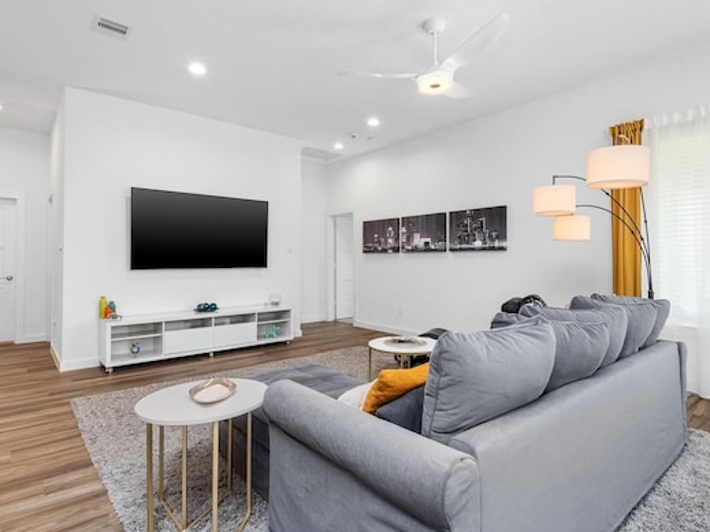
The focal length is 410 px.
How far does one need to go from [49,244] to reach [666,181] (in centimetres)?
726

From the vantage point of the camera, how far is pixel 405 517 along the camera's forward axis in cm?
107

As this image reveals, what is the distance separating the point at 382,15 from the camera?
117 inches

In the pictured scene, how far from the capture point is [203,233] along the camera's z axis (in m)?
5.07

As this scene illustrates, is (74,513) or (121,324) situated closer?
(74,513)

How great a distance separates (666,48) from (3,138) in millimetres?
7633

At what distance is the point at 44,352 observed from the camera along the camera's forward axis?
5.20 m

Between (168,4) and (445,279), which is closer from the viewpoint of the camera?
(168,4)

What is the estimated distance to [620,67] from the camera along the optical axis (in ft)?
12.2

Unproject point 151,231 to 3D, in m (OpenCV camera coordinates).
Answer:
(-2.28, -0.39, 4.71)

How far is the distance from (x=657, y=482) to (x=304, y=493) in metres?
1.88

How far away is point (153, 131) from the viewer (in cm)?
478

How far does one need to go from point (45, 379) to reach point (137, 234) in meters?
1.63

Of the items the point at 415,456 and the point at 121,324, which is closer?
the point at 415,456

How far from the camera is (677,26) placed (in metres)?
3.05

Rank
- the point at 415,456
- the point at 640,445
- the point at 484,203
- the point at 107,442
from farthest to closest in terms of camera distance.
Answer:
the point at 484,203
the point at 107,442
the point at 640,445
the point at 415,456

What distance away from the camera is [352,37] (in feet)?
10.8

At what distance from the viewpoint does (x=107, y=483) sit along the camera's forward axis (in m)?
2.14

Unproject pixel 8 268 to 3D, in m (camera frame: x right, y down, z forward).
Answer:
(-4.64, 0.04, 5.71)

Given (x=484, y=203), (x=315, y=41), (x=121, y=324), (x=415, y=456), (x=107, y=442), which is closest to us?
(x=415, y=456)

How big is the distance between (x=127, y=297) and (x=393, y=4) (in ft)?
13.0

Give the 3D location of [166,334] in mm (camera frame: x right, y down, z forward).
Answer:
(-2055, 747, 4578)

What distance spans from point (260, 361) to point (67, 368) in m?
1.89
